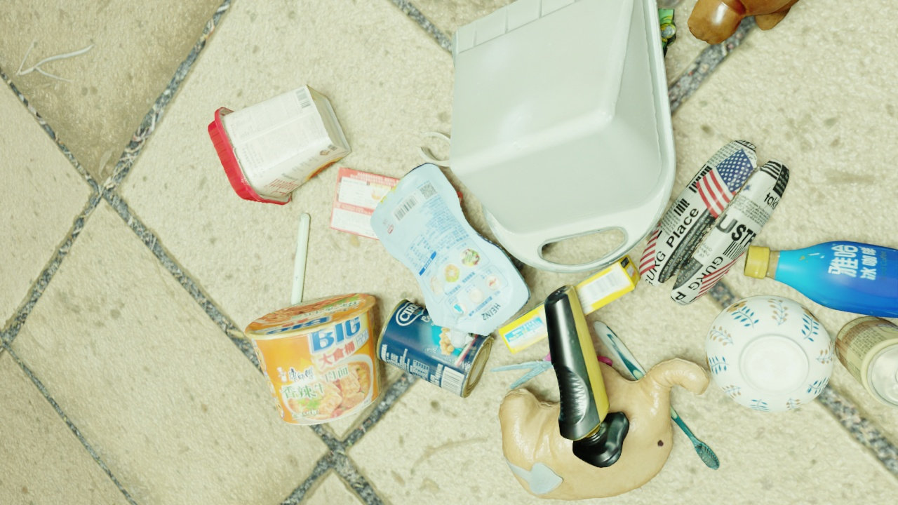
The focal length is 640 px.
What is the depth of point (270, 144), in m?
0.694
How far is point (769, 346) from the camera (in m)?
0.578
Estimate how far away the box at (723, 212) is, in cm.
62.5
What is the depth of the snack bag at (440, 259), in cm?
68.2
